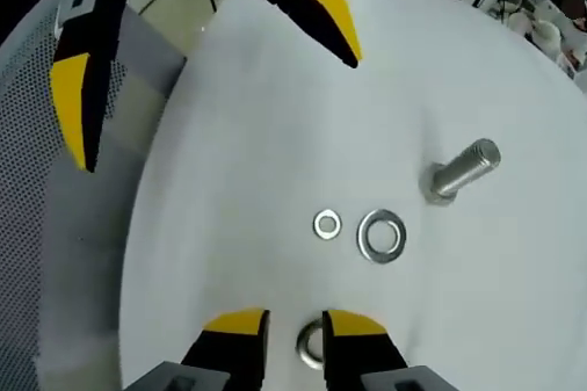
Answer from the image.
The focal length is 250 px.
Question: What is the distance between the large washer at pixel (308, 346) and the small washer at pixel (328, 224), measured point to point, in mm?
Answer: 83 mm

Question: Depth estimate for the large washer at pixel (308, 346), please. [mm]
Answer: 140 mm

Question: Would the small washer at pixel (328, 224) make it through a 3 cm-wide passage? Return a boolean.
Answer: True

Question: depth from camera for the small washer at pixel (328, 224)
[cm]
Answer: 16 cm

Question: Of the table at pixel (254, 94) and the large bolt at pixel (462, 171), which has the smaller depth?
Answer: The large bolt

